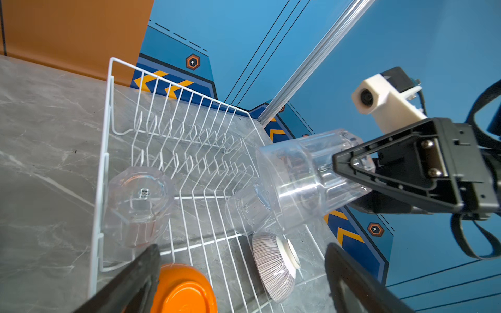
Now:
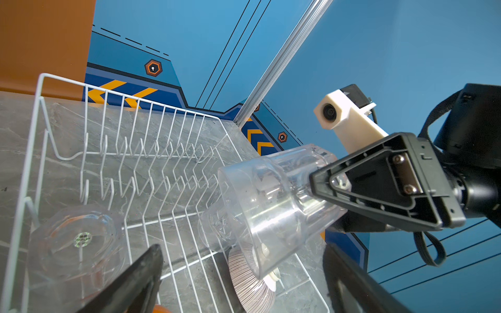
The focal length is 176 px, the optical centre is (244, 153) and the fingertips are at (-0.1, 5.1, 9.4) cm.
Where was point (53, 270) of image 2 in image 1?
[124, 212]
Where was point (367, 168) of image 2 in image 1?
[396, 153]
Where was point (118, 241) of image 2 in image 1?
[169, 201]
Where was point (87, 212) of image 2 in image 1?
[146, 173]
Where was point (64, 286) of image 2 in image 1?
[127, 230]
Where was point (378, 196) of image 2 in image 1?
[404, 178]
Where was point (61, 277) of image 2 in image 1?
[131, 218]
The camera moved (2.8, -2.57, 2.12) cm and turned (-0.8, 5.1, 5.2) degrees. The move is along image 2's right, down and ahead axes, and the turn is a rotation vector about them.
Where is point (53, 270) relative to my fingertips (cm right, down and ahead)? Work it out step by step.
Match in image 1: (124, 212)
Lens distortion: small
Without the rotation = (124, 212) rotated by (0.8, -5.1, -5.2) degrees = (107, 225)
Parallax in x = 107 - 53 = 54 px
Pixels from centre = 107 - 244 = -137 px
Depth = (focal length · move right - pixels from centre · move ahead) / parallax = (176 · 2.8 - (-137) · 2.12) / 54 = (492.8 - (-290.44)) / 54 = 783.24 / 54 = 14.5 cm
Right of the camera ≈ -15.8 cm
Down from the camera ≈ 9.0 cm
Offset = (right, down, depth) - fingertips = (-15.8, 9.0, 14.5) - (-0.1, 5.1, 9.4) = (-15.7, 3.9, 5.1) cm
Between the fingers? no
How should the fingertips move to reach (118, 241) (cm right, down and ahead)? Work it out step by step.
Match in image 1: (169, 201)
Lens distortion: small
Without the rotation = (169, 201) rotated by (0.8, -5.1, -5.2) degrees = (155, 208)
Parallax in x = 155 - 118 = 37 px
Pixels from centre = 155 - 244 = -89 px
Depth = (focal length · move right - pixels from centre · move ahead) / parallax = (176 · 2.8 - (-89) · 2.12) / 37 = (492.8 - (-188.68)) / 37 = 681.48 / 37 = 18.4 cm
Right of the camera ≈ -13.2 cm
Down from the camera ≈ 8.6 cm
Offset = (right, down, depth) - fingertips = (-13.2, 8.6, 18.4) - (-0.1, 5.1, 9.4) = (-13.1, 3.5, 9.0) cm
Between the fingers? no
